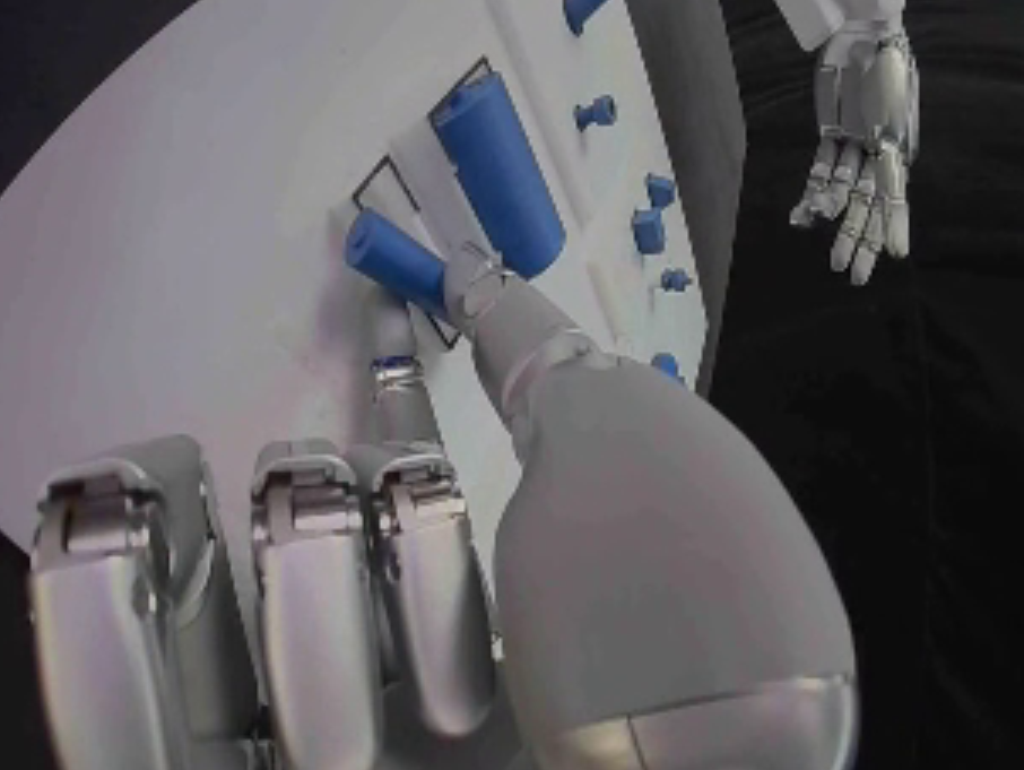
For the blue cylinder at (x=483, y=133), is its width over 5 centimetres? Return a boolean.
False

